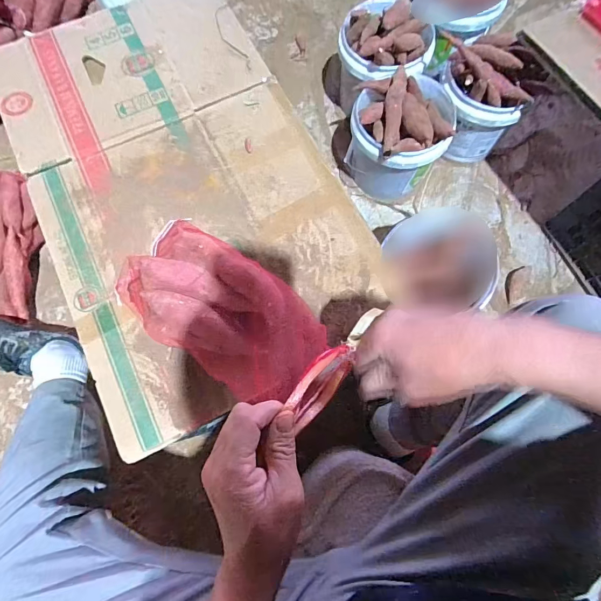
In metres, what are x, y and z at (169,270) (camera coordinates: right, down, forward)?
(-0.162, -0.038, 0.460)

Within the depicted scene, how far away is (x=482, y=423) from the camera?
1.246 ft

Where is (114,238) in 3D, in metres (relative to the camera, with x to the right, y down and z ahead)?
(-0.280, -0.094, 0.560)

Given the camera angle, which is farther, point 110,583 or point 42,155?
point 42,155

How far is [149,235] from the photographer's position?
56.2 centimetres

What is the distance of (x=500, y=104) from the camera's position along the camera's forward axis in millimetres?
758

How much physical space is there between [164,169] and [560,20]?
29.90 inches

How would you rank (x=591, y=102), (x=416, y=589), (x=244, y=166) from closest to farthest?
(x=416, y=589), (x=244, y=166), (x=591, y=102)

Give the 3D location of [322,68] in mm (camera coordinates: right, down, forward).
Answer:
(63, -654, 1050)

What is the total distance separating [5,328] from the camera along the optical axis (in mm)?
726

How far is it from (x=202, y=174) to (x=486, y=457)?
1.773ft

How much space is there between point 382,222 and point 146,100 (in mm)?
557

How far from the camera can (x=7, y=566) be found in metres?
0.406

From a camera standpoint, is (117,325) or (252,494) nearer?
(252,494)

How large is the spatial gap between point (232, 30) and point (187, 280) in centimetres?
50.1

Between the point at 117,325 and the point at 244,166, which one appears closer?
the point at 117,325

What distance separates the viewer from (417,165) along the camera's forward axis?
0.764 m

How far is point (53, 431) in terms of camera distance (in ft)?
1.913

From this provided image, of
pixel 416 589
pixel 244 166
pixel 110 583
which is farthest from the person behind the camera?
pixel 244 166

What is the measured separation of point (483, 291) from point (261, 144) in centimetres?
45.8

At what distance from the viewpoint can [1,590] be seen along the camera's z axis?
15.43 inches

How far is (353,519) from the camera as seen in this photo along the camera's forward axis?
1.728ft

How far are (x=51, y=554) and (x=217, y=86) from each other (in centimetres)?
70.1
